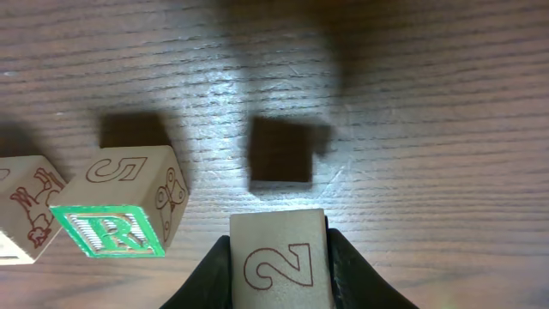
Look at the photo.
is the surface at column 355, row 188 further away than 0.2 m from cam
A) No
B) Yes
A
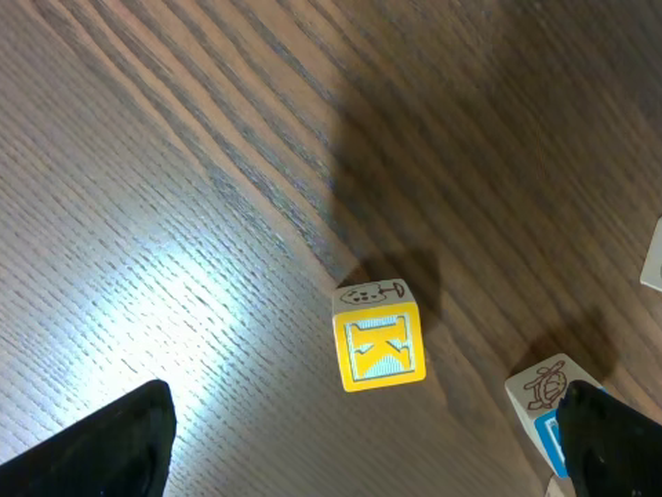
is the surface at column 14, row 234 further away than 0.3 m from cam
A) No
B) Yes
A
